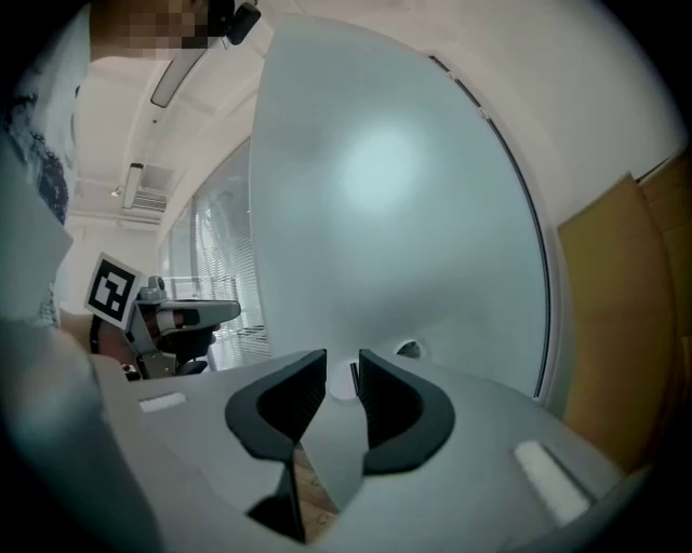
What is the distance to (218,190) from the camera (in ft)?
3.449

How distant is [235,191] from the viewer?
3.119 ft

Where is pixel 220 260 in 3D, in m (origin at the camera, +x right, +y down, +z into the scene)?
(-0.918, -0.089, 1.026)

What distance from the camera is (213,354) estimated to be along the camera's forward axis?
1166 mm

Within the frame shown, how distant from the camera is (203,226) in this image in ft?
3.770

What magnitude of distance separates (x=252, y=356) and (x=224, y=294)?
48.7cm

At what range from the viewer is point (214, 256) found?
3.482 feet

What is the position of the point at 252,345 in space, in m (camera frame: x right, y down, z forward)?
(-0.591, 0.462, 0.910)

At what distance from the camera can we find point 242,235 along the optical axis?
0.906 meters

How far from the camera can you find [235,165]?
0.966 metres

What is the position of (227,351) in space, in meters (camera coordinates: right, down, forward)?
(-0.928, 0.624, 1.052)

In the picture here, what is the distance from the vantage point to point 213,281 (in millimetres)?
1079

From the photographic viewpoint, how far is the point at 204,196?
1.165 metres
